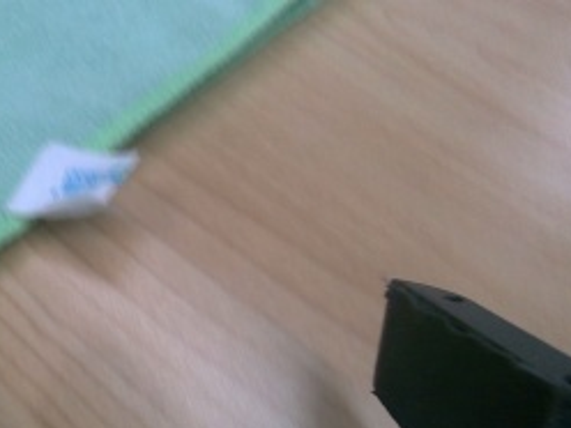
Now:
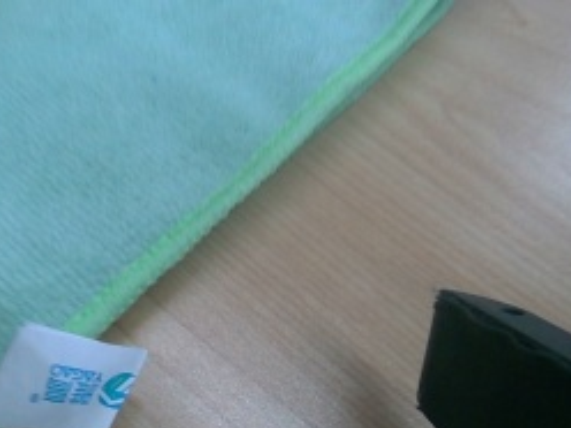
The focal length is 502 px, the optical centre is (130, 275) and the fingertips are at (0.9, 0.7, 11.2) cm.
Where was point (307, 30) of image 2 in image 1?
out of view
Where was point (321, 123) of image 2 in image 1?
[280, 14]
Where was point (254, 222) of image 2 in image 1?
[226, 92]
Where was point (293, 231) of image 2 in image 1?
[259, 104]
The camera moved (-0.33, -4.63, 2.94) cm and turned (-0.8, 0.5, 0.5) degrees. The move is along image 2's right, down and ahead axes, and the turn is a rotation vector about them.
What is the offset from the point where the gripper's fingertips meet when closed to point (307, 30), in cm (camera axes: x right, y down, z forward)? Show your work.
In image 1: out of view, so can't triangulate
Depth by eye ≈ 14.8 cm
Right of the camera = (x - centre x) × depth / focal length = (307 - 130) × 14.8 / 502 = 5.2 cm
Down from the camera = (y - centre y) × depth / focal length = (30 - 275) × 14.8 / 502 = -7.2 cm
From the fingertips = (right, down, depth) - fingertips = (5.2, -7.2, 14.8) - (0.9, 0.7, 11.2) = (4.3, -7.9, 3.6) cm
If I closed now, would that point be between the fingertips? no
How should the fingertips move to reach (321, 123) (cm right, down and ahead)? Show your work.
In image 1: (280, 14)
Lens distortion: small
Without the rotation = (280, 14) rotated by (0.8, -0.5, -0.5) degrees = (274, 4)
Disparity in y = 4 - 123 = -119 px
Pixels from centre = 4 - 275 = -271 px
Depth = (focal length × move down - pixels from centre × move ahead) / disparity = (502 × (-4.63) - (-271) × 2.94) / (-119) = (-2324.26 - (-796.74)) / (-119) = -1527.52 / (-119) = 12.8 cm
Right of the camera = (x - centre x) × depth / focal length = (321 - 130) × 12.8 / 502 = 4.9 cm
Down from the camera = (y - centre y) × depth / focal length = (123 - 275) × 12.8 / 502 = -3.9 cm
From the fingertips = (right, down, depth) - fingertips = (4.9, -3.9, 12.8) - (0.9, 0.7, 11.2) = (4.0, -4.6, 1.6) cm
If I closed now, would that point be between the fingertips? no
